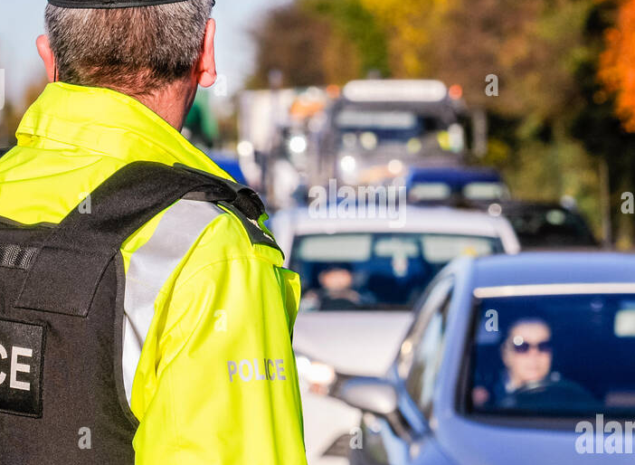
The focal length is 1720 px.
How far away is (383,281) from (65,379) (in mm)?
8012

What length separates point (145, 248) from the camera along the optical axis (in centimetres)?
223

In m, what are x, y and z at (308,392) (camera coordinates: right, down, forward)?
(-0.04, 0.79, 8.49)

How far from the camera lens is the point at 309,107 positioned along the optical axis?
139 ft

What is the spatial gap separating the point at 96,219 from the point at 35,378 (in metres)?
0.22

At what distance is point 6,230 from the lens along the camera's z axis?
7.80 feet

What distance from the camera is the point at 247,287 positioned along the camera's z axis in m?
2.16

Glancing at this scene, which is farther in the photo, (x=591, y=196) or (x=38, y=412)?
(x=591, y=196)

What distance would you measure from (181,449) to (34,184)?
0.49 m

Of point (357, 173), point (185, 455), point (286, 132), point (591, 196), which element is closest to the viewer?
point (185, 455)

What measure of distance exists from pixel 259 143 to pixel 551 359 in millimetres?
50971

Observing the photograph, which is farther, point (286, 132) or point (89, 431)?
point (286, 132)

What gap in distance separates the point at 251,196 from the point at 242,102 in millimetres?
61526

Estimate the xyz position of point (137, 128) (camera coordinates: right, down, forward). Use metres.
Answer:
(-0.25, -0.14, 2.37)

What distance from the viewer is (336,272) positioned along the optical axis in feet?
33.5

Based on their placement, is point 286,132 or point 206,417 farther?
point 286,132

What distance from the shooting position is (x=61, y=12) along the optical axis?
2.41 m

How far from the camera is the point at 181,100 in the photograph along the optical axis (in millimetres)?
2434

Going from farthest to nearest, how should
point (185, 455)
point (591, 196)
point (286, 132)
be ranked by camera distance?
1. point (286, 132)
2. point (591, 196)
3. point (185, 455)

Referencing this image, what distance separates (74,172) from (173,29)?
0.24 m

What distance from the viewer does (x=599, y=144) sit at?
3614 centimetres

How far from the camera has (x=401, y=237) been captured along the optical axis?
33.2ft

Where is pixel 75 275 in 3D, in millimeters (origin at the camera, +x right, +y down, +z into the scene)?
(-318, 57, 2265)
